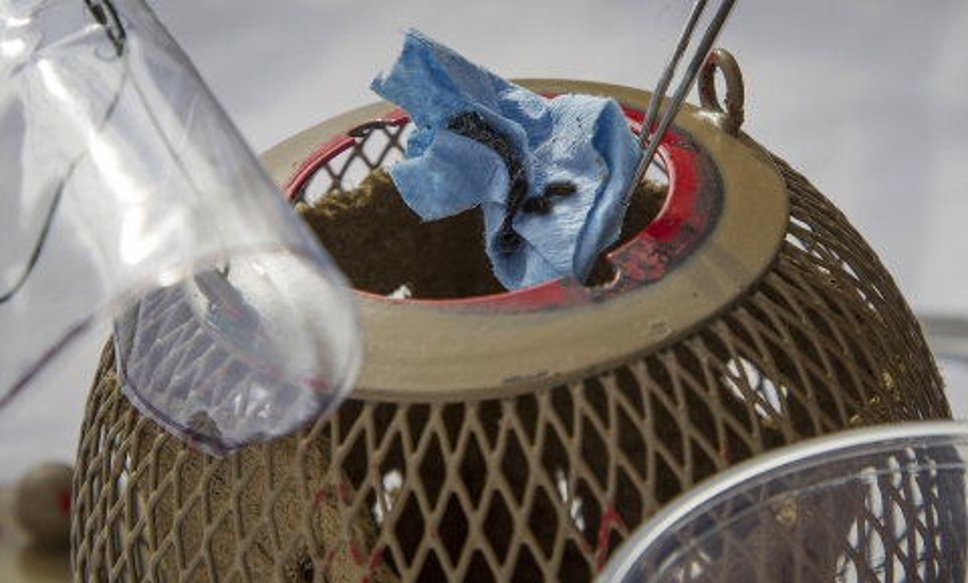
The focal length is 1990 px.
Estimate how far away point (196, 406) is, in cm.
41.7
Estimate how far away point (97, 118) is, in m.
0.36
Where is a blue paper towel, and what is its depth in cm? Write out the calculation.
Position in the image: (511, 162)
Opposite edges: (390, 71), (614, 239)
Size in the image = sqrt((614 - 390)**2 + (239 - 71)**2) = 280 px
Actual size ~ 6.4 cm
Depth = focal length * actual size / size in the image = 1990 * 6.4 / 280 = 45.5 cm
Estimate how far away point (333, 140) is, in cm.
47.5
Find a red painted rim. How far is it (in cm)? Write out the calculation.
Position in the image: (626, 261)
Opposite edges: (287, 196), (702, 232)
Size in the image = sqrt((702 - 287)**2 + (232 - 196)**2) = 417 px
Actual size ~ 8.9 cm
Depth = focal length * actual size / size in the image = 1990 * 8.9 / 417 = 42.5 cm
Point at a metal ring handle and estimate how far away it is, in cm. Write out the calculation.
Position in the image: (733, 91)
Opposite edges: (716, 49), (731, 132)
Size in the image = sqrt((731 - 716)**2 + (132 - 49)**2) = 84 px
Actual size ~ 2.0 cm
Depth = focal length * actual size / size in the image = 1990 * 2.0 / 84 = 47.4 cm
